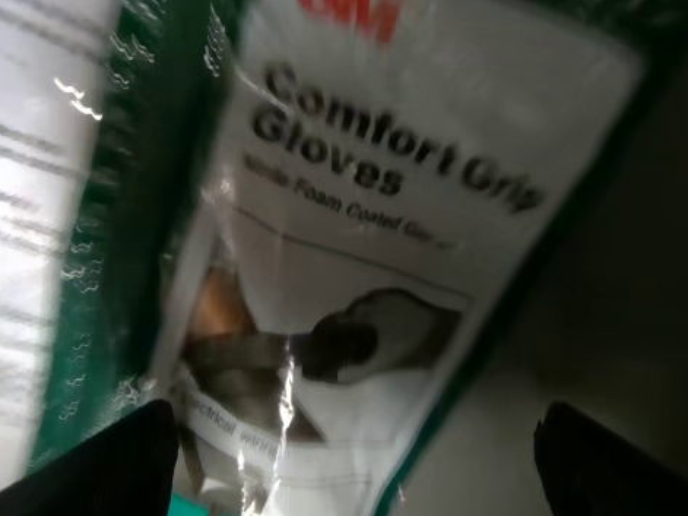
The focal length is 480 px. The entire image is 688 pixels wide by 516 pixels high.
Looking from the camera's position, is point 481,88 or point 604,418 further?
point 604,418

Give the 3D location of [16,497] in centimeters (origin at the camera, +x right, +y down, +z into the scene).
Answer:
(-4.1, 3.0, 5.9)

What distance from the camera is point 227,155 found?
8.9 cm

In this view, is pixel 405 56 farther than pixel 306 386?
No

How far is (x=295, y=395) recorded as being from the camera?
4.01 inches

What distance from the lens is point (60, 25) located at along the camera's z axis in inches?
3.42

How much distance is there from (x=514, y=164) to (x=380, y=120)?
27mm

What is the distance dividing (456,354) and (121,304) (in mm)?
72

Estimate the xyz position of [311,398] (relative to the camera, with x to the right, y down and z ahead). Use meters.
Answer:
(-0.007, 0.030, 0.103)

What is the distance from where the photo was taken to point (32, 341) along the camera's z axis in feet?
0.344

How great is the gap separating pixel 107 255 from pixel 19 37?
0.043m

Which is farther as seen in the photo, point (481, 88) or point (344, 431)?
point (344, 431)

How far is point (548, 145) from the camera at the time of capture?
3.45 inches

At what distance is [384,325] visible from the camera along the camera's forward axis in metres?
0.098

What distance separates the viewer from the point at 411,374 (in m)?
0.103

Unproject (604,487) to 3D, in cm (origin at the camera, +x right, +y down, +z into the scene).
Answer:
(3.9, 3.5, 7.0)

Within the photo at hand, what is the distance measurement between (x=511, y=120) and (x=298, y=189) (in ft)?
0.135

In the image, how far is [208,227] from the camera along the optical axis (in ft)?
0.308

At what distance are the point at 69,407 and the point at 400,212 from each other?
0.283 ft

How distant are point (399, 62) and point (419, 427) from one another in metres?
0.077

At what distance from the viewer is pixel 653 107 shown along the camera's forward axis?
8.6 cm
